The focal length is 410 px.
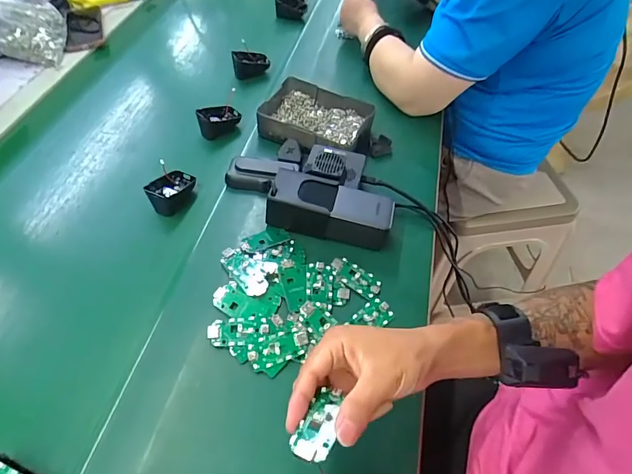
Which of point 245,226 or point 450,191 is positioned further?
point 450,191

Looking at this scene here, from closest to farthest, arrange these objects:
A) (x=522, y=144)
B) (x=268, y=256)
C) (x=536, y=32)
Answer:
(x=268, y=256) → (x=536, y=32) → (x=522, y=144)

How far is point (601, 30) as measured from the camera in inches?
24.37

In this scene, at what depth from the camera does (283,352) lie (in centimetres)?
43.7

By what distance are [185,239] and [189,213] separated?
0.124ft

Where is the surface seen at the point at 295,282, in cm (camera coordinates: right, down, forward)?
(-2.5, 5.4, 48.6)

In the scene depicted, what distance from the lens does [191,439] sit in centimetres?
38.4

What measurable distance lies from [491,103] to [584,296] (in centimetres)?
42.0

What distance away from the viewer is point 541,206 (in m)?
0.932

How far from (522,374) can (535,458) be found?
152 mm

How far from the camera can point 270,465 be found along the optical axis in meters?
0.389

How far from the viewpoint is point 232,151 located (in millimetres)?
636

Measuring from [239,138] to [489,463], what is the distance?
1.822ft

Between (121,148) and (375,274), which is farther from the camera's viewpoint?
(121,148)

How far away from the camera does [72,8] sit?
900mm

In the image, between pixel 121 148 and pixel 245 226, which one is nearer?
pixel 245 226

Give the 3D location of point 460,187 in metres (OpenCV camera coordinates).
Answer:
(0.283, -0.097, 0.825)

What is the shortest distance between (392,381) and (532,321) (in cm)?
16.4

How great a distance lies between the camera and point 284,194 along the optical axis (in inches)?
19.91

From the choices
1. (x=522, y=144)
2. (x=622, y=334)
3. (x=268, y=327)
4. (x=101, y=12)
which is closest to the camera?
(x=622, y=334)

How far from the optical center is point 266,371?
431 mm

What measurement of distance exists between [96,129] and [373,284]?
20.57 inches

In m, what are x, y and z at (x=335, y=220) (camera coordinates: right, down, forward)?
(0.023, -0.021, 0.510)
